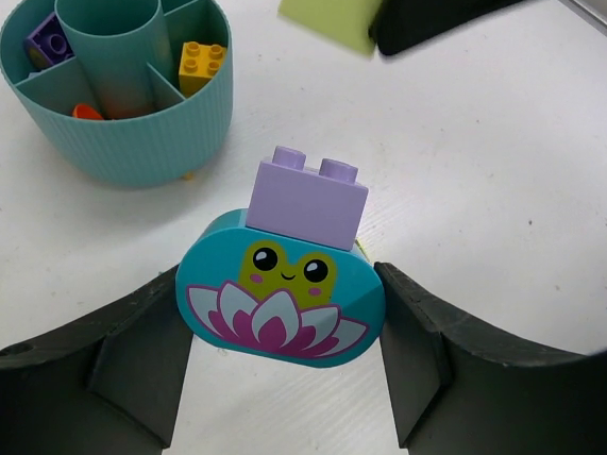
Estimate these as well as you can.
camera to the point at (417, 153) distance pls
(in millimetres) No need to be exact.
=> 379mm
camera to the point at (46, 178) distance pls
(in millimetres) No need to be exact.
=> 327mm
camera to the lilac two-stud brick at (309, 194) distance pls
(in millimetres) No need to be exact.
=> 115mm
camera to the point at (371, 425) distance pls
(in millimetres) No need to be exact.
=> 273mm
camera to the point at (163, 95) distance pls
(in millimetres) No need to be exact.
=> 278mm
